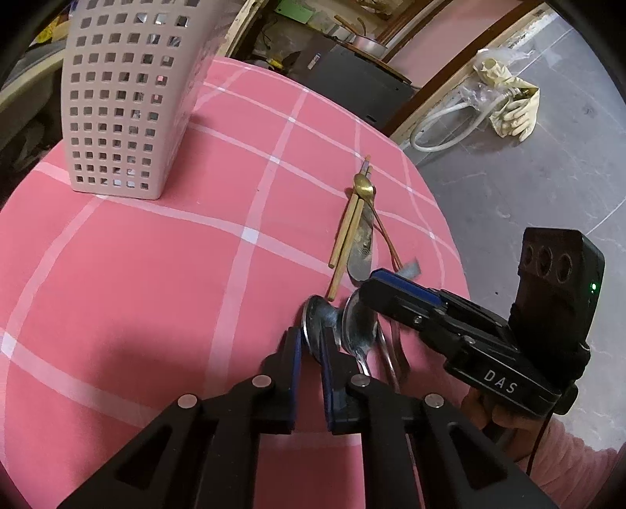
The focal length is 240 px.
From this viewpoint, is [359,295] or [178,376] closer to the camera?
[178,376]

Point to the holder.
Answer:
(121, 102)

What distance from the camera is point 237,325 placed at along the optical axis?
0.107 metres

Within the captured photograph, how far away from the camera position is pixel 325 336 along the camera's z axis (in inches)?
4.20

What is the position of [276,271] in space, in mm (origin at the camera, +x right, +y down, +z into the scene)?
(-19, -1, 135)

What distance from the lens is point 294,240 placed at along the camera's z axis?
0.515ft

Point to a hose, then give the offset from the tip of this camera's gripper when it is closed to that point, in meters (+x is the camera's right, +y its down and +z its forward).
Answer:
(452, 141), offset (0.506, -0.494, 0.512)

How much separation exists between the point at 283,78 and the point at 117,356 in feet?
1.348

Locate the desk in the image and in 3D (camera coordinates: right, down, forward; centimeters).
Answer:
(156, 274), at (-7.1, 0.1, 9.6)

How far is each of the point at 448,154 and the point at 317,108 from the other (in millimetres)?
682

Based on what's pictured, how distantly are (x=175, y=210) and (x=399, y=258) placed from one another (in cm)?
18.8

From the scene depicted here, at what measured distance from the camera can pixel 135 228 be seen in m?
0.100

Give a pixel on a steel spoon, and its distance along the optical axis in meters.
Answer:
(315, 323), 0.125 meters

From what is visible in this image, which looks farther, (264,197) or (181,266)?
(264,197)

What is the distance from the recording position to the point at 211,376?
0.291ft

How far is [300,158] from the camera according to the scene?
0.718 ft

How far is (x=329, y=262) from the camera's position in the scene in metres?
0.164

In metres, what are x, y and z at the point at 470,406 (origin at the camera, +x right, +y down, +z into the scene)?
(0.120, 0.099, 0.128)

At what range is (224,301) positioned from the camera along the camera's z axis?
10.9 centimetres

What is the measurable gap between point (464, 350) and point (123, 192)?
199mm
